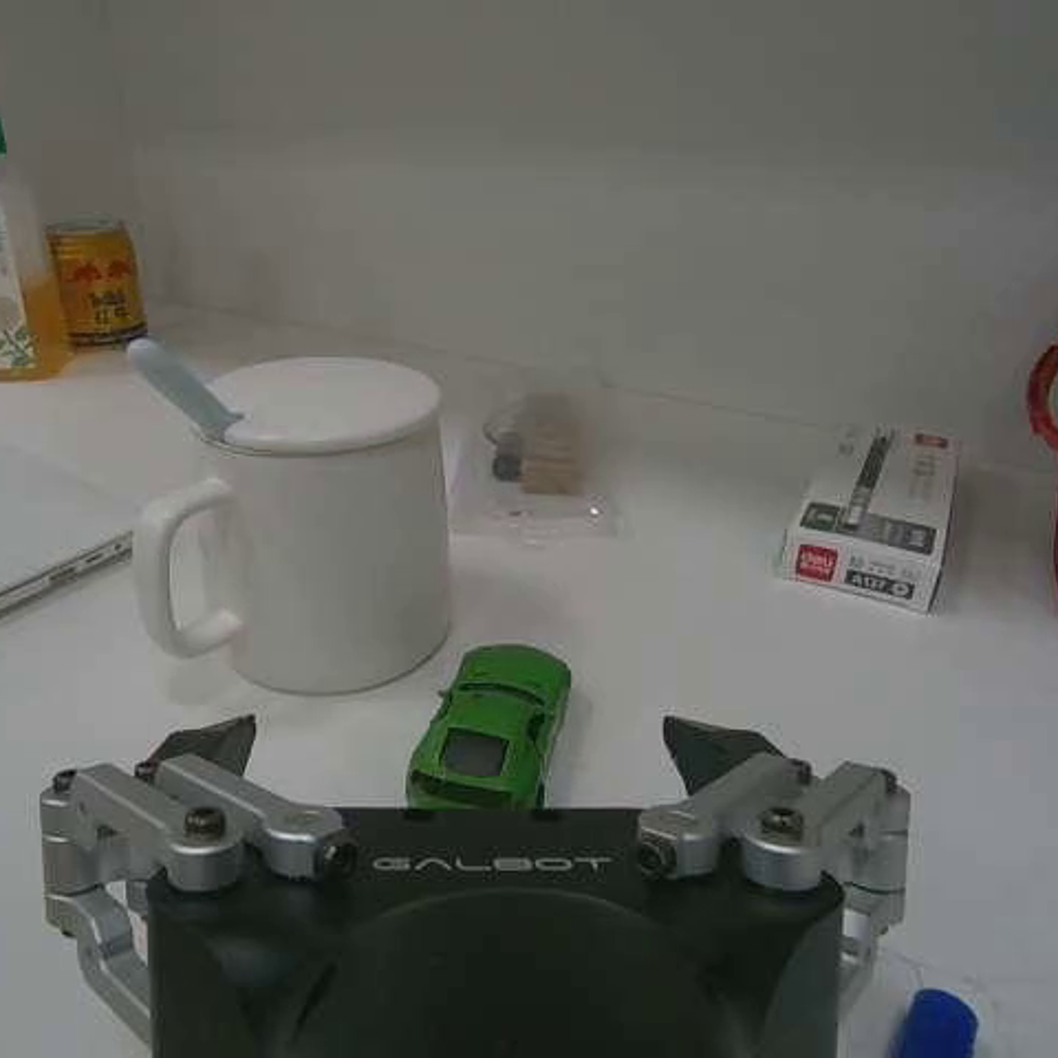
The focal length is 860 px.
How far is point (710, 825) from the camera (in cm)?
12.6
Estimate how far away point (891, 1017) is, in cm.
19.6
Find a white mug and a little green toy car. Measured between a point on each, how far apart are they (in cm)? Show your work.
White mug: at (309, 527), depth ≈ 27.1 cm
Little green toy car: at (490, 719), depth ≈ 25.4 cm
Difference in the image plane ≈ 7.9 cm
Depth difference = 27.1 − 25.4 = 1.7 cm
Distance = √(difference in the image plane² + depth difference²) = √(7.9² + 1.7²) = 8.1 cm
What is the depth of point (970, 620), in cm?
33.3
